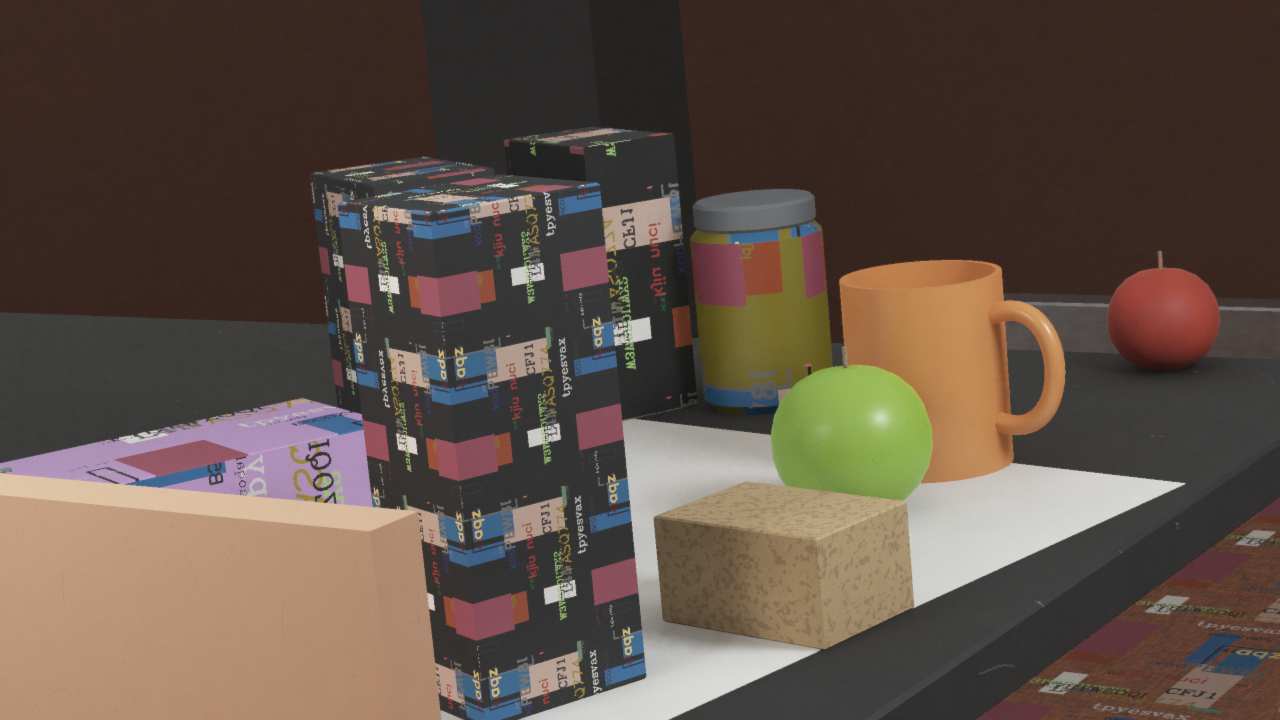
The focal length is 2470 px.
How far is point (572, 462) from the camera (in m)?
0.932
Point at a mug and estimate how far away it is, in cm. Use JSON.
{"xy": [951, 355], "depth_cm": 120.5}
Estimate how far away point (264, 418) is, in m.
1.211
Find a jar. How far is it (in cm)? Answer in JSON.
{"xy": [759, 297], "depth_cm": 138.1}
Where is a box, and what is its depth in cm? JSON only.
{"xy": [785, 563], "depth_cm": 98.1}
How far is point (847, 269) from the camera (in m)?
4.338
